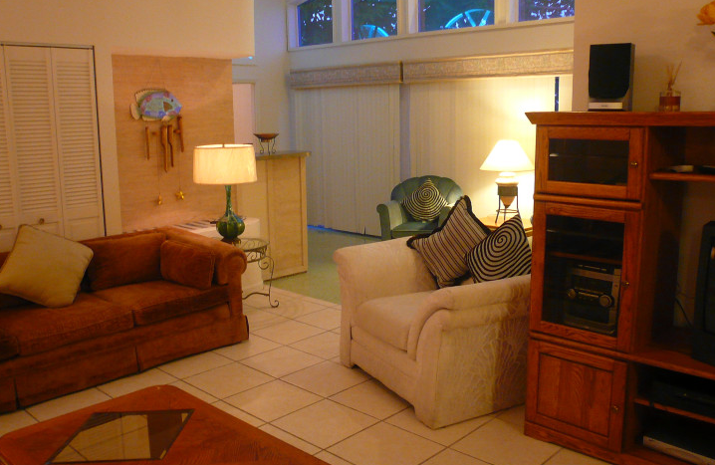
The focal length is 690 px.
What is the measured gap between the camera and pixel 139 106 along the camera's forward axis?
5.11 meters

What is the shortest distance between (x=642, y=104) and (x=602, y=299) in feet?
2.98

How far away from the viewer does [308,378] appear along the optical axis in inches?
155

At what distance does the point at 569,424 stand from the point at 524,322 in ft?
1.85

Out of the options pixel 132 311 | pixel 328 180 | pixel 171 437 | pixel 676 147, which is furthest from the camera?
pixel 328 180

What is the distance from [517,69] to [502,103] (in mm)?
381

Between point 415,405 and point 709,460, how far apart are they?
1.27 metres

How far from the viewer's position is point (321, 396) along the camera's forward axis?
3.69 meters

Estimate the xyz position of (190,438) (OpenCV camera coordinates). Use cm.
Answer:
(-60, 75, 248)

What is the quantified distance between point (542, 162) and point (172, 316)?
2.37 m

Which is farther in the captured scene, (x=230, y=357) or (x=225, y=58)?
(x=225, y=58)

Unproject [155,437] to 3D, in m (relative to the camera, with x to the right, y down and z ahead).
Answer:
(-0.74, 0.75, 2.50)

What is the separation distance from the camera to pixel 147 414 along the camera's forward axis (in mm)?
2685

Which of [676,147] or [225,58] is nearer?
[676,147]

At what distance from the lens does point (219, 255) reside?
4.34 meters

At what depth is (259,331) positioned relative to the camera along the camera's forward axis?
188 inches

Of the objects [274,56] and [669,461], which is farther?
[274,56]

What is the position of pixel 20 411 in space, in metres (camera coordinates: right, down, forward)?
(-1.75, 0.93, 3.53)

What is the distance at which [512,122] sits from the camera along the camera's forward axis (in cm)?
644

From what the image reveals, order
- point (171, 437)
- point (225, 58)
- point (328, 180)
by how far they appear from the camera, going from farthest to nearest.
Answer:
point (328, 180), point (225, 58), point (171, 437)

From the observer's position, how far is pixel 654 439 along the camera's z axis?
2.90m

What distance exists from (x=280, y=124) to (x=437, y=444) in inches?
250

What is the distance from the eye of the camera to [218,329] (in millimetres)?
4400
